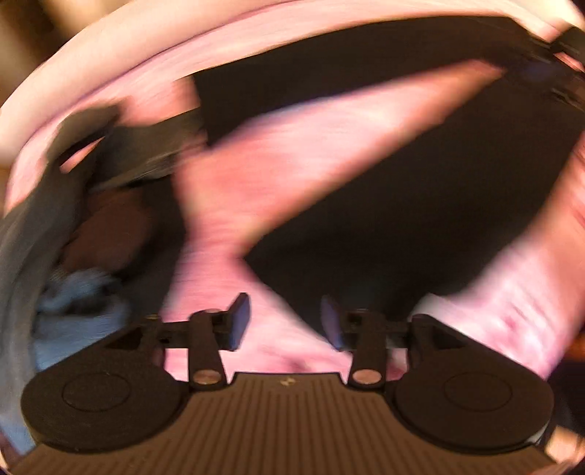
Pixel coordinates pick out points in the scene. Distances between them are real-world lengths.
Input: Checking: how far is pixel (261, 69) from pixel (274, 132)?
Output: 13.9 cm.
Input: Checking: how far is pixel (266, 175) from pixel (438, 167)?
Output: 18.0 cm.
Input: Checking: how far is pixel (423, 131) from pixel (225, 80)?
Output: 28.0 cm.
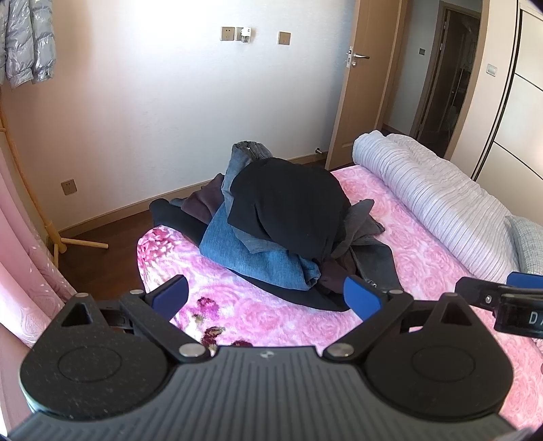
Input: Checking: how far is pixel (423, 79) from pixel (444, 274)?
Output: 240.0 cm.
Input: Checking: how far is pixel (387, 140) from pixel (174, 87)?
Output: 109.9 cm.
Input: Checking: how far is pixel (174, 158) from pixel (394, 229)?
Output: 127.4 cm.
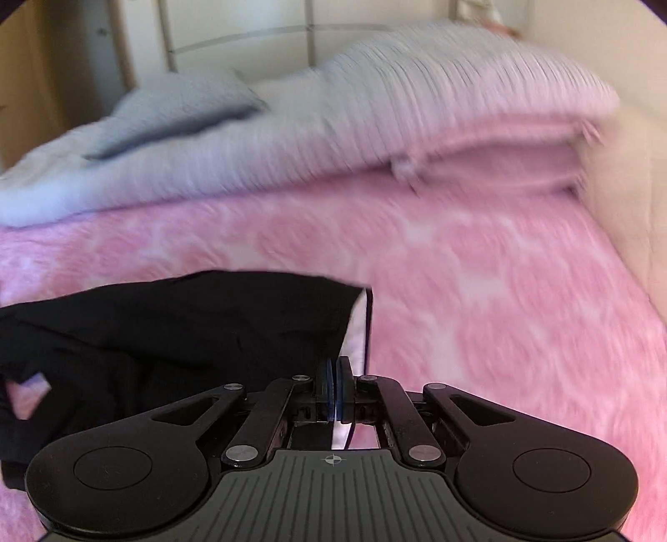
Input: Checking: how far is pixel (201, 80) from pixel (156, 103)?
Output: 11.2 cm.
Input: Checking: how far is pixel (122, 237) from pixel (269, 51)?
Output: 137.5 cm.
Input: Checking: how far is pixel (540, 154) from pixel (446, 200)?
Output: 22.0 cm.
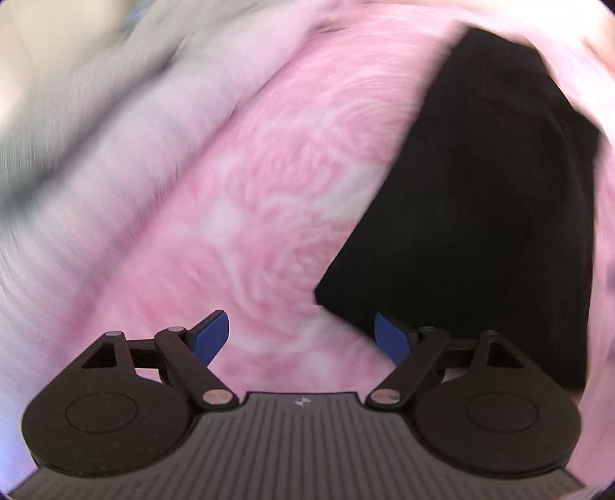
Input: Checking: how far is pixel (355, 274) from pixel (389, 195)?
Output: 7.3 cm.
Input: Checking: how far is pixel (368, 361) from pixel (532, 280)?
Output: 13.1 cm.
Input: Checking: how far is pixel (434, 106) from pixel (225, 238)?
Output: 26.4 cm.
